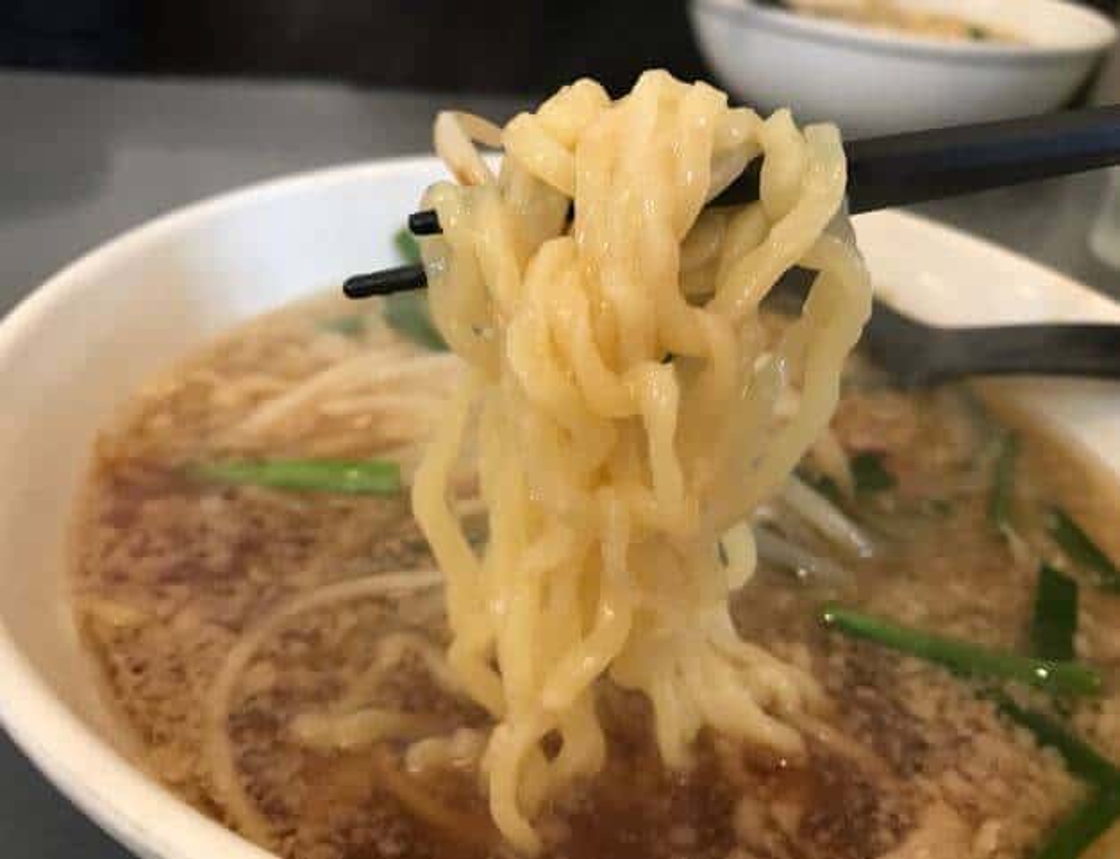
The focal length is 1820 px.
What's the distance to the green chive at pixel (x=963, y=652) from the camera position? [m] about 0.314 meters
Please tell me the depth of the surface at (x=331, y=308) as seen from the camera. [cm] about 41.5 centimeters
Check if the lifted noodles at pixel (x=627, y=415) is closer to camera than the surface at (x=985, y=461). yep
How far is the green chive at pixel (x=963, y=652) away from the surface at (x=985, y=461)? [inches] about 2.7 inches
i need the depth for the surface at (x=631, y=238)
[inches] about 9.8 inches
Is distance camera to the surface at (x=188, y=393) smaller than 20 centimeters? nope
